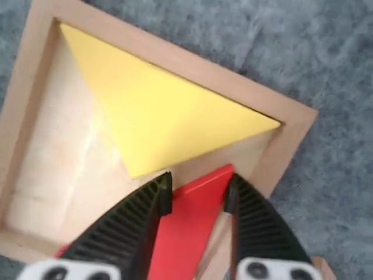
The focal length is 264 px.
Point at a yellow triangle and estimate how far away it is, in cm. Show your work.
Location: (158, 116)
Opposite edges: (127, 170), (170, 73)
Span in the image = sqrt((170 - 127)^2 + (170 - 73)^2) = 106 px
True span ≈ 4.9 cm
Distance = focal length * true span / span in the image = 264 * 4.9 / 106 = 12.2 cm
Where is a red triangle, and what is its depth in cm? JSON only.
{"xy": [186, 234], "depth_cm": 12.8}
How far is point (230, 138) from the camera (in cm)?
11.6
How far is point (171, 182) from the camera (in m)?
0.118
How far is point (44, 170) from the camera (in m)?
0.129
